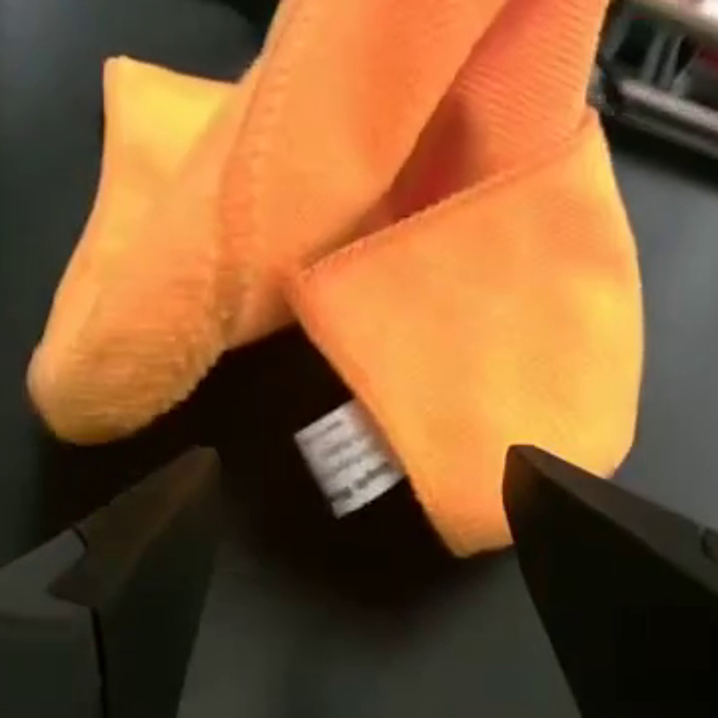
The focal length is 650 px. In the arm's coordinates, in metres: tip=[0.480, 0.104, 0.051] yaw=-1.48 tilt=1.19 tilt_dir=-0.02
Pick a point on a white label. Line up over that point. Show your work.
White label: at (340, 459)
Spot straight below the gripper: (276, 617)
Offset right in the image ≈ 0.003 m
Offset up in the image ≈ 0.016 m
Image right, in the arm's axes = (cos(yaw), sin(yaw)) = (cos(-1.48), sin(-1.48)) = (0.091, -0.996)
Image up, in the arm's axes = (-sin(yaw), cos(yaw)) = (0.996, 0.091)
Move = offset right * image right + offset up * image up = 0.003 * (0.091, -0.996) + 0.016 * (0.996, 0.091) = (0.016, -0.002) m
New position = tip + move = (0.480, 0.104) + (0.016, -0.002) = (0.496, 0.102) m
Distance to move = sqrt(0.016^2 + (-0.002)^2) = 0.016 m
Lined up to begin with (within 0.02 m)? 0.016 < 0.02, so yes
